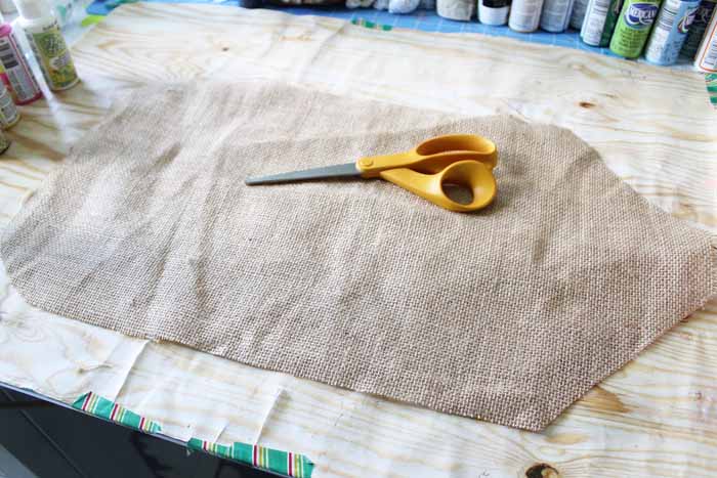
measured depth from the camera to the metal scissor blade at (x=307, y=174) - 64.4 centimeters
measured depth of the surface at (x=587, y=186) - 63.6 centimeters
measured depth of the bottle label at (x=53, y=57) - 73.2 centimeters
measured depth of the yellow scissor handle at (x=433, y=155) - 63.8 centimeters
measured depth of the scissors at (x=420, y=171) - 64.4 centimeters
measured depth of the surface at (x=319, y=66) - 78.3 centimeters
